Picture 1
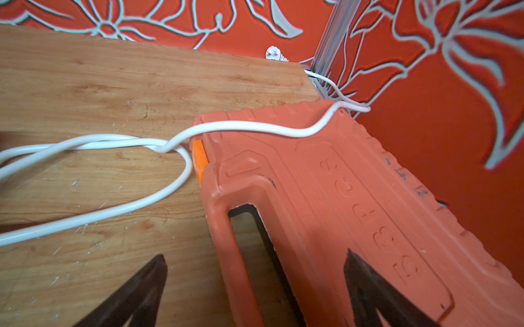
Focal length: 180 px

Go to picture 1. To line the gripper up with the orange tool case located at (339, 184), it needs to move 69 mm right.
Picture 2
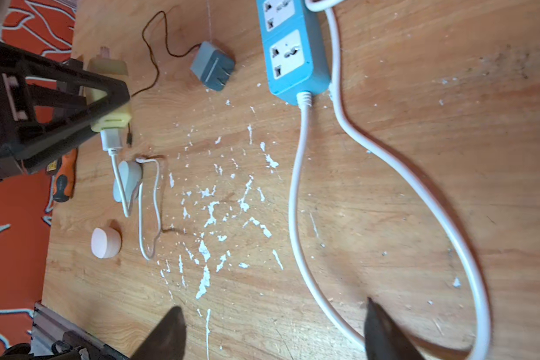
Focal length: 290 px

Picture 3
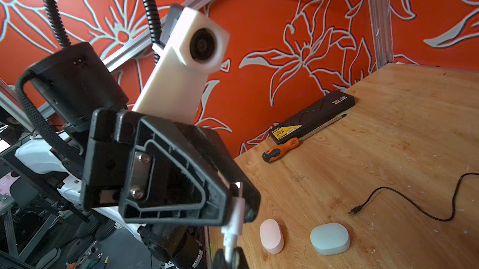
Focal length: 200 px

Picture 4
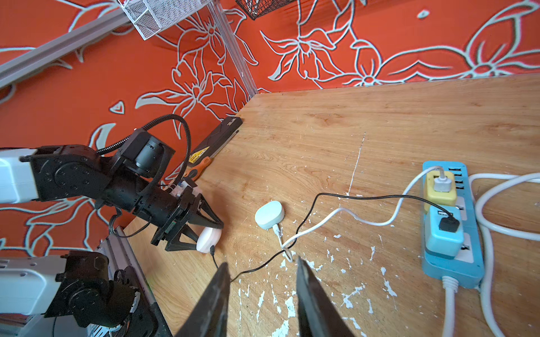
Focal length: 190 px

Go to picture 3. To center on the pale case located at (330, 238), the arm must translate right.
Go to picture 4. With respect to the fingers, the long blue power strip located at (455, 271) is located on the right.
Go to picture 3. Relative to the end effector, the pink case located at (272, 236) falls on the right.
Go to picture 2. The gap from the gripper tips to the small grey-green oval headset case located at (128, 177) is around 410 mm.
